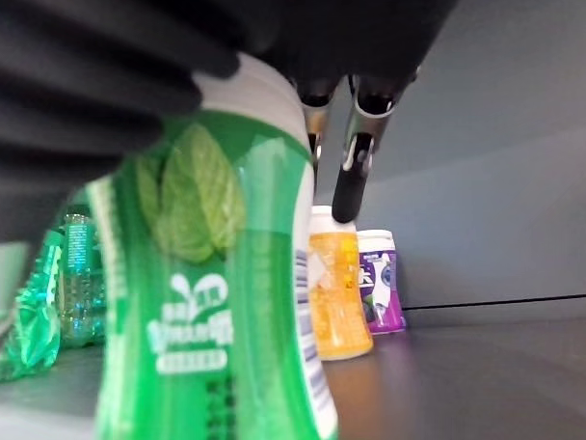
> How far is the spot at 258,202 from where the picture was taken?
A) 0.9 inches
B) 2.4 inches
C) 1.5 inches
B
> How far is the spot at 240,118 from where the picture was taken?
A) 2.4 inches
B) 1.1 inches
A
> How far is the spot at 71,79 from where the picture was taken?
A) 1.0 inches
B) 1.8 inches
B
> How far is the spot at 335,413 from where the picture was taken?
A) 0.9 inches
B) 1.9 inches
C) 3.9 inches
C
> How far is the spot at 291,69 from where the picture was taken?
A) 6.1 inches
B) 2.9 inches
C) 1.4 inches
B
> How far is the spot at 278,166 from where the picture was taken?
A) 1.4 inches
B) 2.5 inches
B
